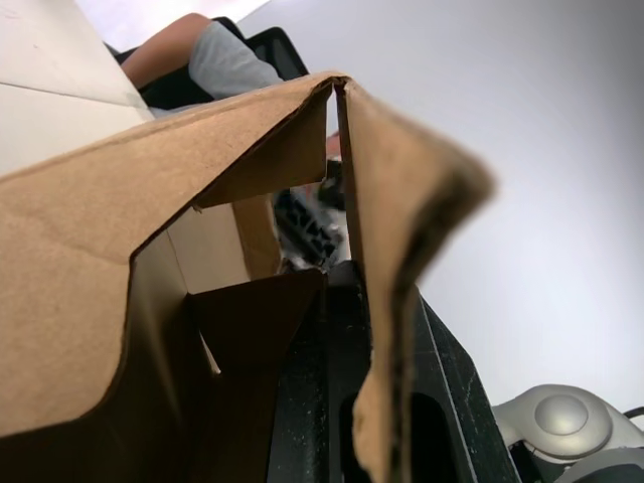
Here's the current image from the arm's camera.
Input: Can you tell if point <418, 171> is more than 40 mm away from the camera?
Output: yes
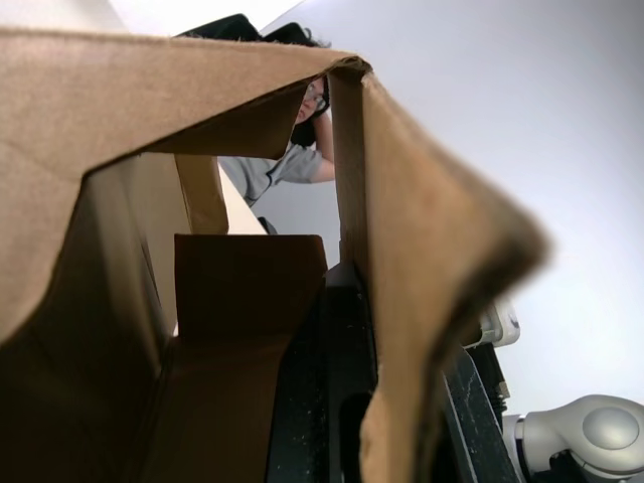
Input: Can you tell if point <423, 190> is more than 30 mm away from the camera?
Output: yes
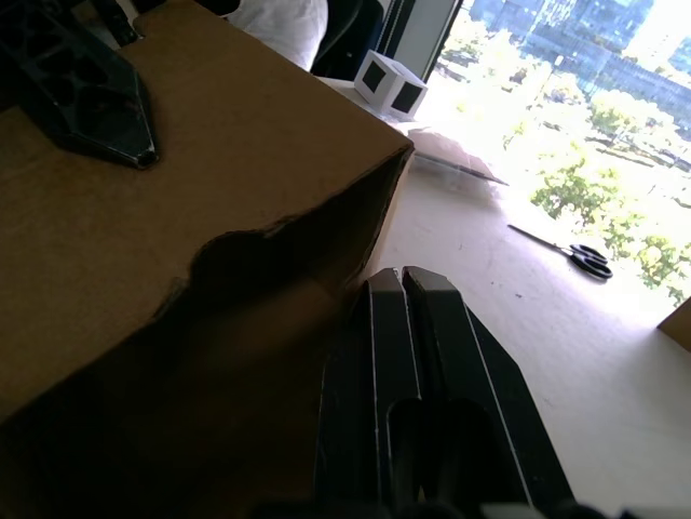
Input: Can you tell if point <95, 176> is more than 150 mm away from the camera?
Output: no
